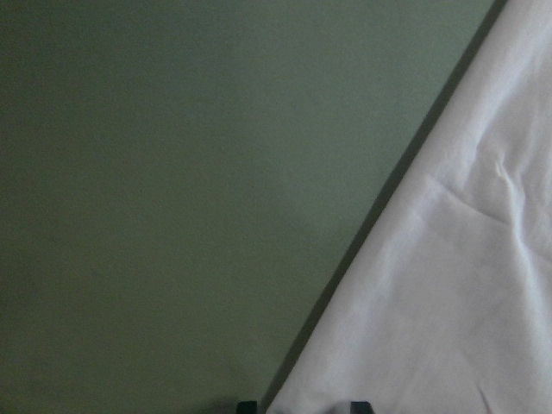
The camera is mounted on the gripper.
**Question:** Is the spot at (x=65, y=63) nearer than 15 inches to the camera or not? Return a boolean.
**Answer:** True

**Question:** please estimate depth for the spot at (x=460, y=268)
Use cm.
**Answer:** 16.3 centimetres

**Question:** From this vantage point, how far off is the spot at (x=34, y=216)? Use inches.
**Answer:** 5.9 inches

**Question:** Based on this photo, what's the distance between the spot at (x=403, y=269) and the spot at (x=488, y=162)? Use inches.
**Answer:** 2.2 inches

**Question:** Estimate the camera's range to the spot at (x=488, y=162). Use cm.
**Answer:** 16.4 centimetres

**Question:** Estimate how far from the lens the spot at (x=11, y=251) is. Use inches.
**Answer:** 5.9 inches

